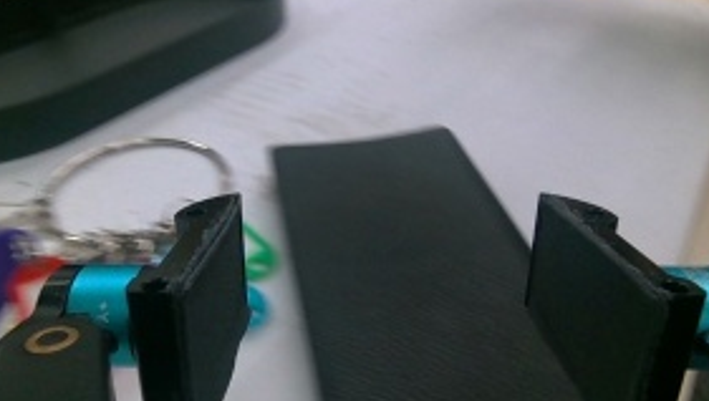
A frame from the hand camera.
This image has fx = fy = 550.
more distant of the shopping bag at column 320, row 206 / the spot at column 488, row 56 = no shopping bag in view
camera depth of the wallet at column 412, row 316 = 20.1cm
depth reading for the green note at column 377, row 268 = not visible
